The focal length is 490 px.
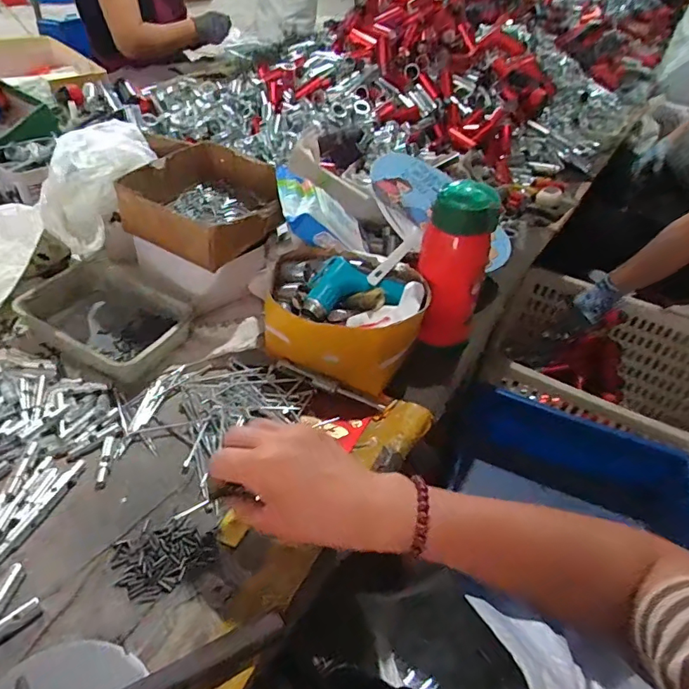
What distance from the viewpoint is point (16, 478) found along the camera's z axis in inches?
17.38

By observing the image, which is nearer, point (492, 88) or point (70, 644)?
point (70, 644)

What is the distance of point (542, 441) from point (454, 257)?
27.48 inches

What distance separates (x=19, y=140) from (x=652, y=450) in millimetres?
1327

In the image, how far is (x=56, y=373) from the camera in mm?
545

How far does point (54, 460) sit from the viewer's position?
46.9 cm

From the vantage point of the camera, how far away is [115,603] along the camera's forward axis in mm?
381

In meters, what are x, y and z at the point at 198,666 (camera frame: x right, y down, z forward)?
(-0.102, 0.226, 0.346)

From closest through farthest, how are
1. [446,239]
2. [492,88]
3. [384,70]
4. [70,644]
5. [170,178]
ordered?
1. [70,644]
2. [446,239]
3. [170,178]
4. [384,70]
5. [492,88]

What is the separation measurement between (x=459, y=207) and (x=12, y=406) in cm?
50.6

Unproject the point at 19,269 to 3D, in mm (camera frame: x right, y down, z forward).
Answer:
(-389, -89, 590)

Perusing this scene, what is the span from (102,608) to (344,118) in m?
0.91

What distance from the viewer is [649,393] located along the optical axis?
1707mm

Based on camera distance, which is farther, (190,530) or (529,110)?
(529,110)

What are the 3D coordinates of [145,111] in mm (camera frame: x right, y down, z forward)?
(-376, -439, 931)

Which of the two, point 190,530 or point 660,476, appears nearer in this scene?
point 190,530

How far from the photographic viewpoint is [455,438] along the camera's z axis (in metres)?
1.06

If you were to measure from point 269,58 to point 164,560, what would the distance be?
1333 mm

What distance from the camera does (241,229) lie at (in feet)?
1.90

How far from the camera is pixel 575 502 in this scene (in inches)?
44.27

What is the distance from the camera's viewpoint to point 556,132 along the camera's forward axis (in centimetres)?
142.6

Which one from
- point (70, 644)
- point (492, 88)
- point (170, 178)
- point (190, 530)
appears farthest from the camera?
point (492, 88)

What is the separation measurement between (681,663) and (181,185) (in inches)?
27.74
